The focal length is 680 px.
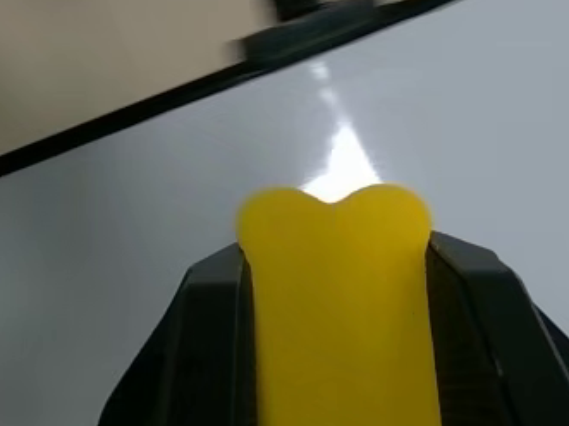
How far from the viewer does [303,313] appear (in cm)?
9.1

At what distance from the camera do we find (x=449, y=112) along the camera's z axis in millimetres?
129

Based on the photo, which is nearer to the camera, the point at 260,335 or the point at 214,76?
the point at 260,335

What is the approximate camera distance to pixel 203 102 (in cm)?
13.4

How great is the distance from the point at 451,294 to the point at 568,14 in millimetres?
79

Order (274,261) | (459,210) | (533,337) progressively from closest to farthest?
1. (533,337)
2. (274,261)
3. (459,210)

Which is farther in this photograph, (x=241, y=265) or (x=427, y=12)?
(x=427, y=12)

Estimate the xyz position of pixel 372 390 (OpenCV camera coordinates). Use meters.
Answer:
(0.011, 0.023, 0.087)

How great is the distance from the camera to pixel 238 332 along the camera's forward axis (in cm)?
7.8

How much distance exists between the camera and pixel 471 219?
12.0cm

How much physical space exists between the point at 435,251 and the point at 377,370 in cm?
1.8

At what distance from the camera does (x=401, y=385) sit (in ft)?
0.29

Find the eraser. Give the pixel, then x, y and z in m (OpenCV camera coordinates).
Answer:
[342, 377], at (0.008, 0.021, 0.088)

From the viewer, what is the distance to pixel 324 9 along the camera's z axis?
137 mm

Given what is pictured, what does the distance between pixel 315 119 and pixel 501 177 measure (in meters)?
0.04

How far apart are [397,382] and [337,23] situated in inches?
3.04

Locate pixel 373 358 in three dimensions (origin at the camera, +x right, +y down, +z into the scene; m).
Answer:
(0.012, 0.019, 0.089)

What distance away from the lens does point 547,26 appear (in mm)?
134
